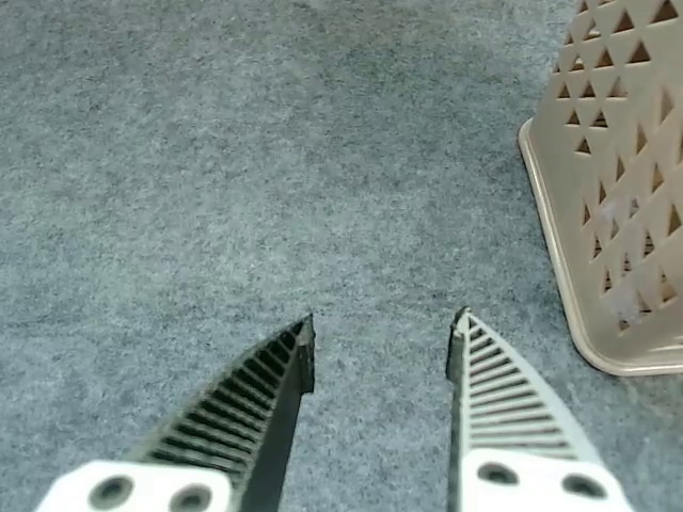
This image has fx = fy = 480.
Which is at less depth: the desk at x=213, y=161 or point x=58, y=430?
Point x=58, y=430
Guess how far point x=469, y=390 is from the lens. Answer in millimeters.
~98 mm
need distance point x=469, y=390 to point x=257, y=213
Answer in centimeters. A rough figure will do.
~18 cm
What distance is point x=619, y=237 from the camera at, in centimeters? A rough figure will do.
~18 cm
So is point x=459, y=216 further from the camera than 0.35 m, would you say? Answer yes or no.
No
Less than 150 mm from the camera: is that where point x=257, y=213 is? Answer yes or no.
No
